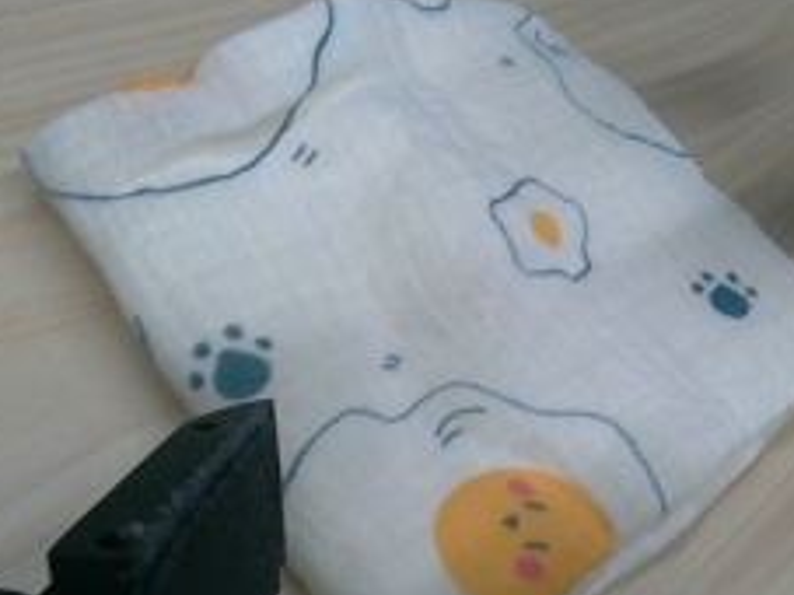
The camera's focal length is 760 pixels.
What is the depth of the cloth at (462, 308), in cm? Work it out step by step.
Physical size ≈ 14.3 cm
Endpoints: (243, 32), (654, 550)
Size in pixels = √((654 - 243)² + (550 - 32)²) = 661 px
Distance from the camera = focal length · physical size / size in pixels = 760 · 14.3 / 661 = 16.4 cm
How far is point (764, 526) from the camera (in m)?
0.174
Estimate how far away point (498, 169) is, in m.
0.182
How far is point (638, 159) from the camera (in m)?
0.201
